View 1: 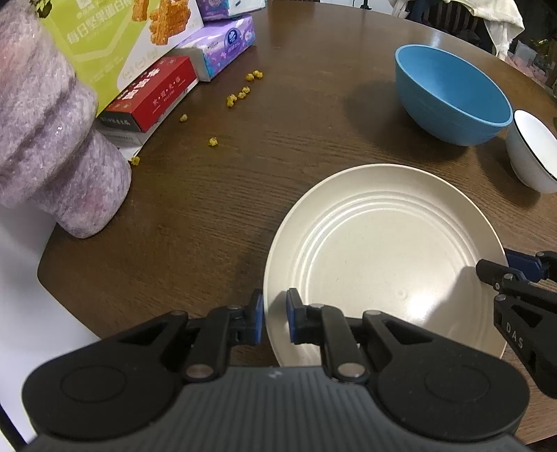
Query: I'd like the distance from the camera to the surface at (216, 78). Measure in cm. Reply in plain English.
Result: Approximately 33.0 cm.
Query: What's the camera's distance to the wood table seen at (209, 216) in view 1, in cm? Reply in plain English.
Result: I'd estimate 23.3 cm.
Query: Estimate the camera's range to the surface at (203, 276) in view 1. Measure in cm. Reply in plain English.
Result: 21.0 cm from the camera.
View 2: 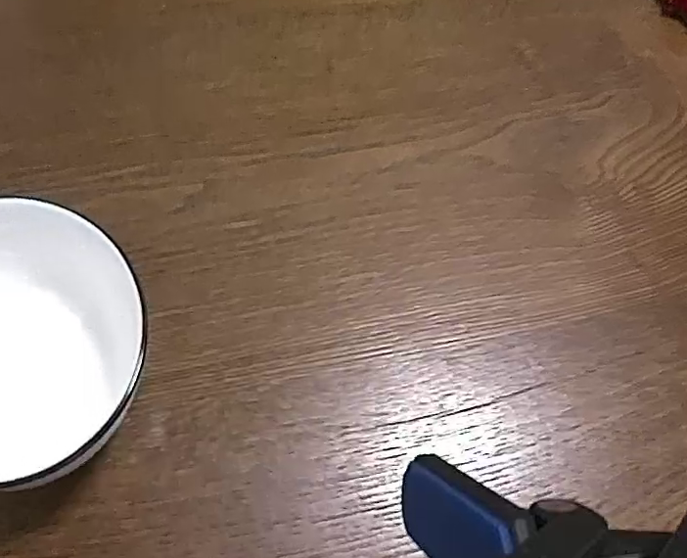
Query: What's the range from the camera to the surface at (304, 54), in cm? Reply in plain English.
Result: Its depth is about 40.7 cm.
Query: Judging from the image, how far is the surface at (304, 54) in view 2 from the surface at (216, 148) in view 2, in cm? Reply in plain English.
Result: Looks like 8.7 cm.
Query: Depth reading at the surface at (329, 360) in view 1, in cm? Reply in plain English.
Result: Depth: 6.5 cm.
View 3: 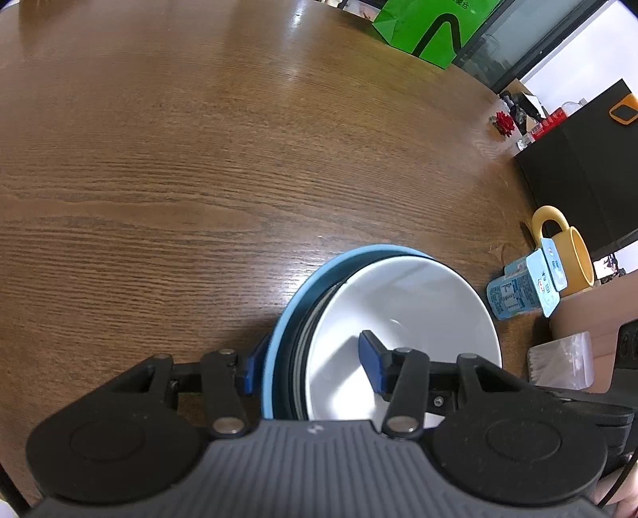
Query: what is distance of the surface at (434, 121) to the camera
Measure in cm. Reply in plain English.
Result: The surface at (434, 121) sits about 38.9 cm away.
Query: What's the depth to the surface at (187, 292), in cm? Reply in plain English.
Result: Somewhere near 17.7 cm.
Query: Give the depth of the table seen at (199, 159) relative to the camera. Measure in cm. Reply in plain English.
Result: 21.3 cm from the camera.
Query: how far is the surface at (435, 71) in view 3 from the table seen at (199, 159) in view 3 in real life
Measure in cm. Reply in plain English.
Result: Just about 56.5 cm.
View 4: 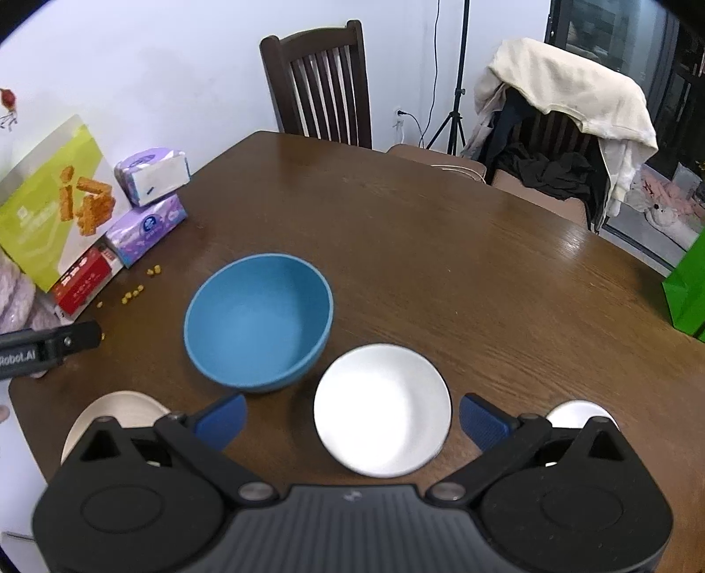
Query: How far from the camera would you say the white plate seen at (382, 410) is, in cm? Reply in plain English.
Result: The white plate seen at (382, 410) sits about 31.2 cm away.
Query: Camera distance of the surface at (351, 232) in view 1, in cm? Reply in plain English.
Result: The camera is 19.3 cm from the surface at (351, 232) in view 1.
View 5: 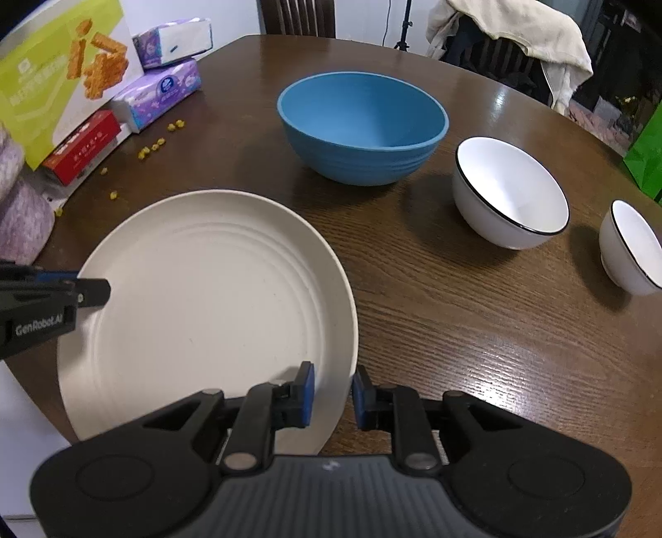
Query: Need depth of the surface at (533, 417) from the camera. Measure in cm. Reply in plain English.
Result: Estimated at 19.1 cm.
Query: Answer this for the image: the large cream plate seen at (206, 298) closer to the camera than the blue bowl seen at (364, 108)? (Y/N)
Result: Y
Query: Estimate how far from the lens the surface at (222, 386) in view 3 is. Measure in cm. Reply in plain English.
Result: That's 7.7 cm.
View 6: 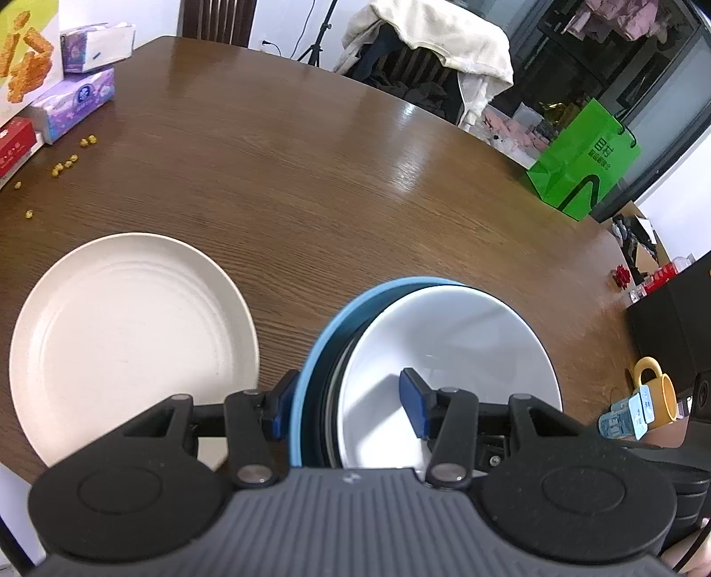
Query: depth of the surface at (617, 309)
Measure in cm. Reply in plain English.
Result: Close to 58.1 cm.
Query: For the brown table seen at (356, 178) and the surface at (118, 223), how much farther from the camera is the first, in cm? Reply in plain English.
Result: Around 16.2 cm, I think.
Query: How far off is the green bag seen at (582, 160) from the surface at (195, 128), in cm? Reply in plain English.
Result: The distance is about 74.4 cm.
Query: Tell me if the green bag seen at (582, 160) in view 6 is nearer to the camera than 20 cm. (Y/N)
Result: N
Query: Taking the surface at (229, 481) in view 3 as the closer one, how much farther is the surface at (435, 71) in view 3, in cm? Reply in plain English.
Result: Around 46.5 cm deeper.
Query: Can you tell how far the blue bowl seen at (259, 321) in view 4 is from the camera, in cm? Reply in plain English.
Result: 37.0 cm.
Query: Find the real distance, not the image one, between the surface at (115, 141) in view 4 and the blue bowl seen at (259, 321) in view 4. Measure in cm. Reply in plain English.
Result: My estimate is 45.0 cm.
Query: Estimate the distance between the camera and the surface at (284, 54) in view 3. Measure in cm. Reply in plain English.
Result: Roughly 31.3 cm from the viewpoint.
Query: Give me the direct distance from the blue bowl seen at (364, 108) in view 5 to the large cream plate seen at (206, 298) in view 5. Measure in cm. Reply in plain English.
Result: Estimated: 26.1 cm.
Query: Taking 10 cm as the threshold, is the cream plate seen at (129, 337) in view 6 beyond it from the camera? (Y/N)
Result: Y
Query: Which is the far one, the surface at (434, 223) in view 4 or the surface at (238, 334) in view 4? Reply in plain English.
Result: The surface at (434, 223) in view 4, by depth.
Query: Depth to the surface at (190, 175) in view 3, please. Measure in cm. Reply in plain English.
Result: It's 20.6 cm away.
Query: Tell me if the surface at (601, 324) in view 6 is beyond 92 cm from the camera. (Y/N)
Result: N
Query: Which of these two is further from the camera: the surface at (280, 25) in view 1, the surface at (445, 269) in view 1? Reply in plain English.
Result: The more distant is the surface at (280, 25) in view 1.
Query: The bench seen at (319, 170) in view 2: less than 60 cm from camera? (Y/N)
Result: Y
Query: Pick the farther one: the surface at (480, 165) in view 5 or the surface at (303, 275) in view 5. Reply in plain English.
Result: Looks like the surface at (480, 165) in view 5.
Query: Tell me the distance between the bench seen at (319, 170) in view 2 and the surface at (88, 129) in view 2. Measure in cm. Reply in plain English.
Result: I'd say 12.3 cm.
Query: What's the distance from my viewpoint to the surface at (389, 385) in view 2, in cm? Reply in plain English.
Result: That's 31.7 cm.
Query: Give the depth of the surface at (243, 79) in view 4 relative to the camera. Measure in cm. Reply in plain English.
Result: I'd say 58.0 cm.
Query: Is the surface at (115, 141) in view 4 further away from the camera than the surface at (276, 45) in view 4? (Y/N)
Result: N
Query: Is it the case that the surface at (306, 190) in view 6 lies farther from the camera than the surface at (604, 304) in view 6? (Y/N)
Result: N
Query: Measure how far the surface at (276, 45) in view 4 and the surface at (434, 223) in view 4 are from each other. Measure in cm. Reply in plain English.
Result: 59.3 cm or so.
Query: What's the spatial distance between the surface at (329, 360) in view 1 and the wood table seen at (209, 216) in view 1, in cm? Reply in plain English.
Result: roughly 19.1 cm
